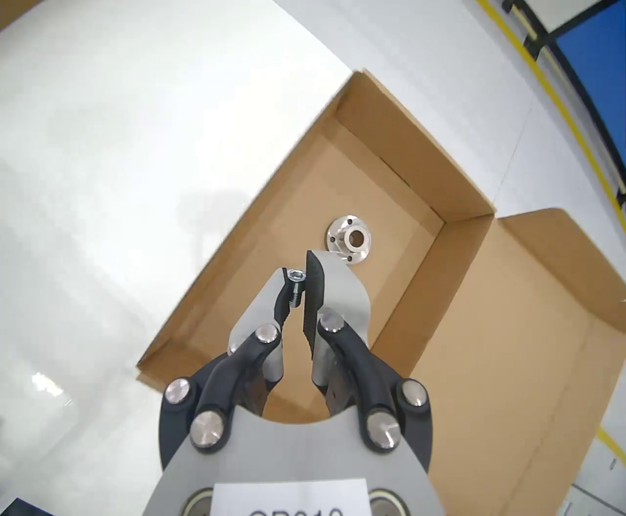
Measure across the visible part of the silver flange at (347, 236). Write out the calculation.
Physical size ~ 5.0 cm
Opposite edges: (330, 225), (369, 251)
Apparent size = sqrt((369 - 330)**2 + (251 - 225)**2) = 47 px
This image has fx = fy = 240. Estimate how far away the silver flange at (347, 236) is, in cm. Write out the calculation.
Depth = focal length * physical size / apparent size = 240 * 5.0 / 47 = 25.5 cm
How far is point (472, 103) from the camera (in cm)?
98.3
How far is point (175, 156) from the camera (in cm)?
22.5
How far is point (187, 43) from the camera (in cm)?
22.7
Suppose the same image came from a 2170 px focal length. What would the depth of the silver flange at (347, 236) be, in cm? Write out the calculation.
Depth = focal length * physical size / apparent size = 2170 * 5.0 / 47 = 230.9 cm
